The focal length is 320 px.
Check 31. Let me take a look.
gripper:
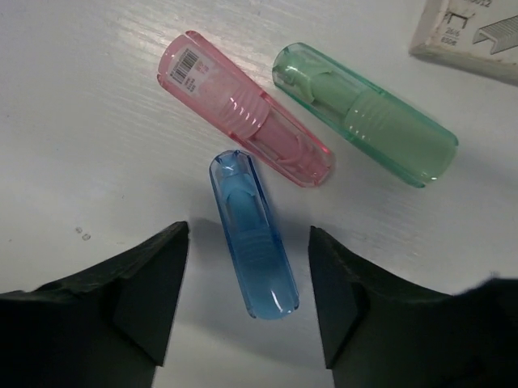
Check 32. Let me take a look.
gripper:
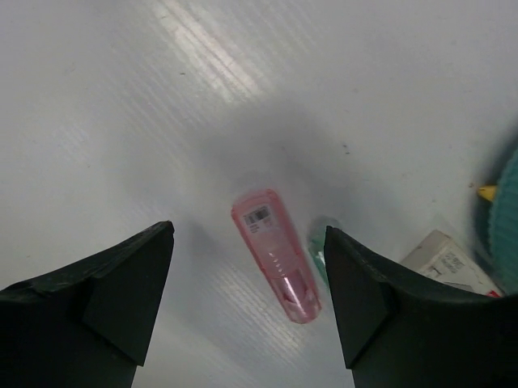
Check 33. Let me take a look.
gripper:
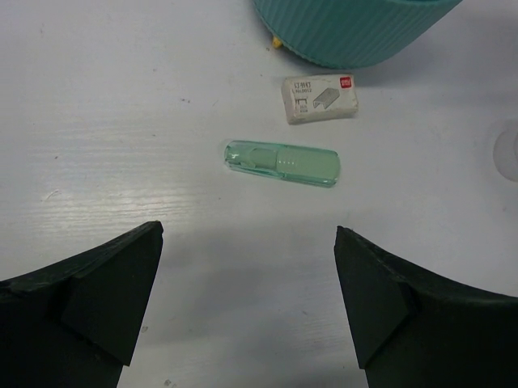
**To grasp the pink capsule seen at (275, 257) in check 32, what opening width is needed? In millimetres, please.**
About 26 millimetres across.

